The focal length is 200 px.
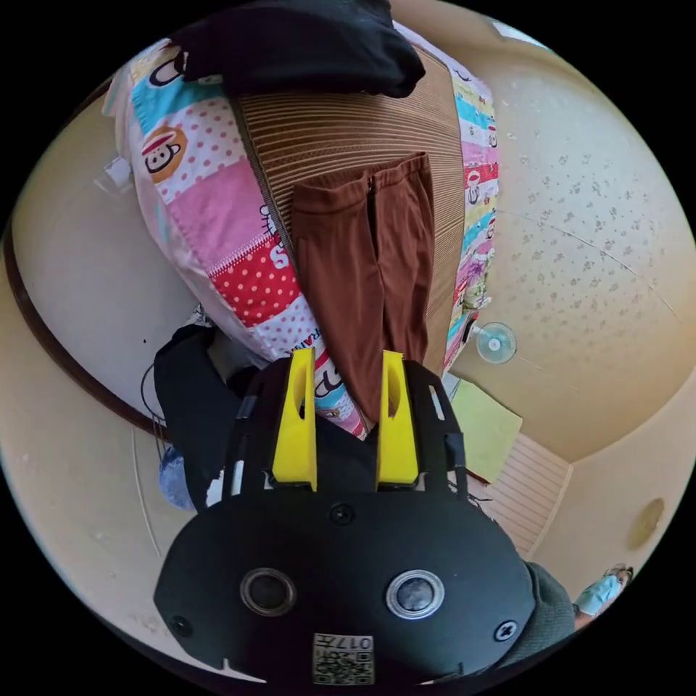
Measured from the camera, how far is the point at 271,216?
219 millimetres

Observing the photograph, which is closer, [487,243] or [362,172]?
[362,172]

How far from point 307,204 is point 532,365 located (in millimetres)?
2099

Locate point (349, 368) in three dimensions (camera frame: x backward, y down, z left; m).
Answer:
(-0.468, 0.029, 0.005)

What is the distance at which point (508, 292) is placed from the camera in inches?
49.06

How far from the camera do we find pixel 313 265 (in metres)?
0.291

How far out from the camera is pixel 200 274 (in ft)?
0.709

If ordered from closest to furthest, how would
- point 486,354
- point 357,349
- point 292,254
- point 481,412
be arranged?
1. point 292,254
2. point 357,349
3. point 486,354
4. point 481,412

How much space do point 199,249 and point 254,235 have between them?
74 millimetres

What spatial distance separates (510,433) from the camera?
1.846 meters

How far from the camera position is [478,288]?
1059mm

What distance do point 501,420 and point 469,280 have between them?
1819mm

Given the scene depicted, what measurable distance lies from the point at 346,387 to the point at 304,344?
0.212 m

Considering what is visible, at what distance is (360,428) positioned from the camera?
0.719 meters

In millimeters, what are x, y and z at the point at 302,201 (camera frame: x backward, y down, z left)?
(-223, -204, 65)

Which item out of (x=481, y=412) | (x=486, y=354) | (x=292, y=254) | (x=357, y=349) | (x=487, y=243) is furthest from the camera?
(x=481, y=412)

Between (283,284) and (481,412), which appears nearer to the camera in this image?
(283,284)

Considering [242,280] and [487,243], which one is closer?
[242,280]

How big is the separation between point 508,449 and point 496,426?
316 mm

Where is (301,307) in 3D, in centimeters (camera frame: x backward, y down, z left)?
(-32.4, -7.9, 8.2)

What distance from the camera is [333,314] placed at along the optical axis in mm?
364

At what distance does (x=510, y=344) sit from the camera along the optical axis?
50.62 inches

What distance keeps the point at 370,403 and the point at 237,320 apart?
1.540 ft
